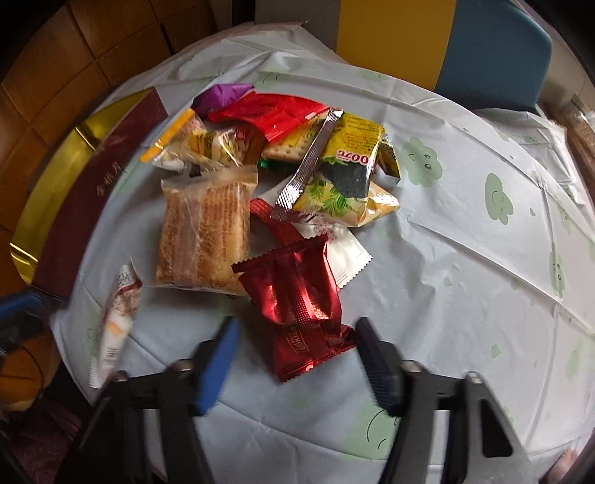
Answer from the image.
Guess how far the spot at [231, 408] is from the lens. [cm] 11.5
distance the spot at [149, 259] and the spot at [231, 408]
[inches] 4.9
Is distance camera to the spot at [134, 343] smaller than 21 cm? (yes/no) Yes.
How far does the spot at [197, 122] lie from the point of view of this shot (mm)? 163
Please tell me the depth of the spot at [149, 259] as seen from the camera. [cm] 15.3
